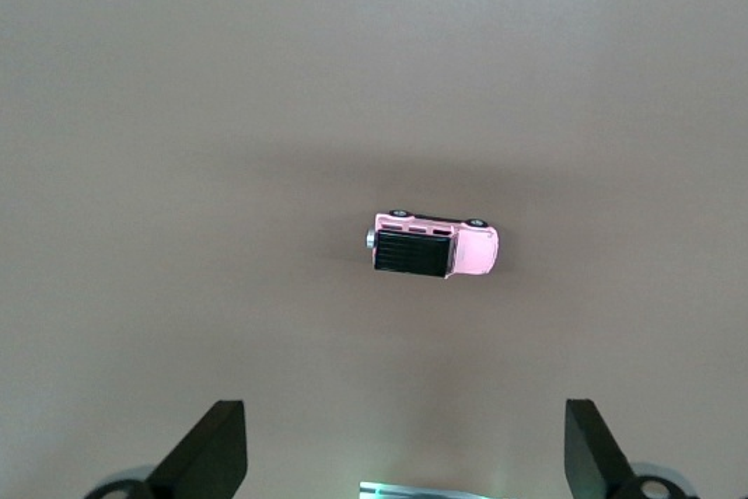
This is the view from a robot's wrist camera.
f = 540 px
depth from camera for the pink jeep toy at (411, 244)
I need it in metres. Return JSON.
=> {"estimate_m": 0.523}
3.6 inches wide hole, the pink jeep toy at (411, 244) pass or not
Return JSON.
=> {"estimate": true}
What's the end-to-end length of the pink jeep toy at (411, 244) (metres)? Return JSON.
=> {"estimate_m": 0.129}
